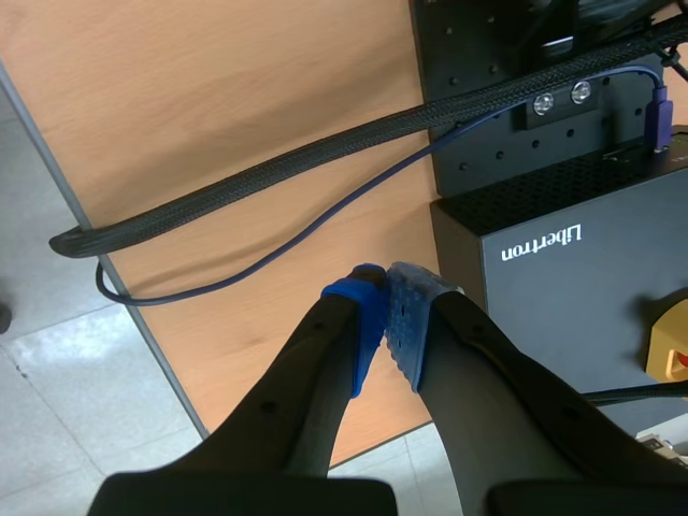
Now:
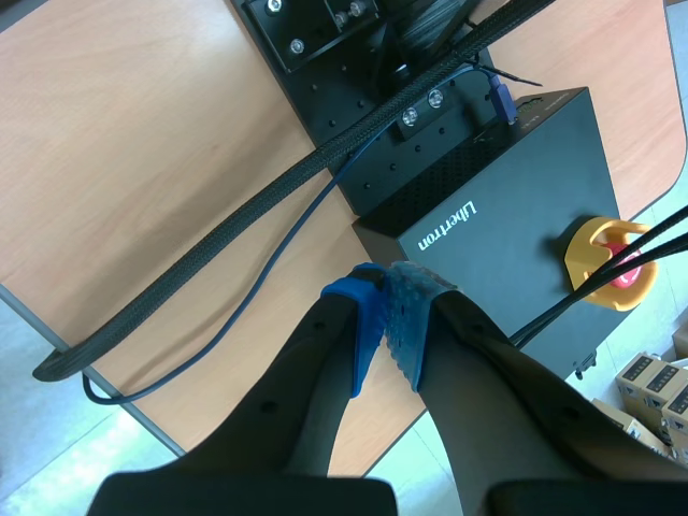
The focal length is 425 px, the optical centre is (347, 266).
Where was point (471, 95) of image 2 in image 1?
[622, 102]
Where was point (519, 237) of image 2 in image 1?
[614, 284]
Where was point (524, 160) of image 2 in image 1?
[659, 199]
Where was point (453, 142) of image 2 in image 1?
[577, 150]
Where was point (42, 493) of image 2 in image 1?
[44, 347]
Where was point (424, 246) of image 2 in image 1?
[506, 257]
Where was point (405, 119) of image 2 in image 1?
[537, 105]
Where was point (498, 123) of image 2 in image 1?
[641, 145]
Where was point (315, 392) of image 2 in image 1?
on the gripper
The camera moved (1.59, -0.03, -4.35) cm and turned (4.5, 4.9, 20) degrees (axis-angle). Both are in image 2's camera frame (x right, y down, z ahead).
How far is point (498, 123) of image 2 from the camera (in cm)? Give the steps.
In image 1: (641, 145)
Lens distortion: small
Corrected for the turn = (641, 145) rotated by (-4.5, -4.9, -20) degrees = (536, 105)
Disparity in x = 536 - 498 = 38 px
Pixels from centre = 536 - 347 = 189 px
Depth = (focal length * move right - pixels from centre * move ahead) / disparity = (425 * 1.59 - 189 * (-4.35)) / 38 = (675.75 - (-822.15)) / 38 = 1497.9 / 38 = 39.4 cm
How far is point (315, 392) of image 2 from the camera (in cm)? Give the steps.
In image 1: it moves with the camera, so can't triangulate
Depth ~ 7.5 cm
